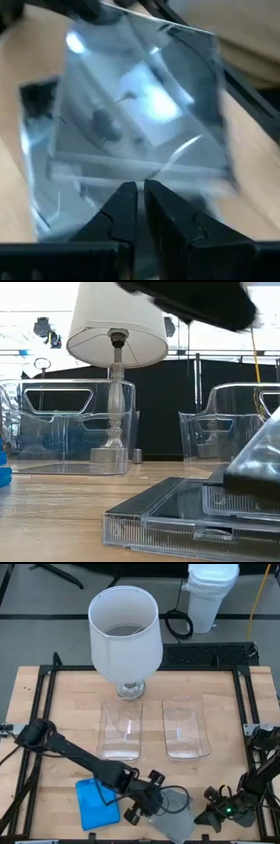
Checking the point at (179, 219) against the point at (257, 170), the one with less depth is the point at (179, 219).
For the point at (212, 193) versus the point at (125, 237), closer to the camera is the point at (125, 237).
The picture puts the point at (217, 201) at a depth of 19.2 cm.
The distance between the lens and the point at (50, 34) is 24.4 cm.
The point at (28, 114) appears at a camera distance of 21.4 cm.
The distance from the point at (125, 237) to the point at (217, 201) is 14.7 cm.
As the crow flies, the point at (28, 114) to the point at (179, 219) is 18.6 cm.
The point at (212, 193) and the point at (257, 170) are 3.9 cm apart.
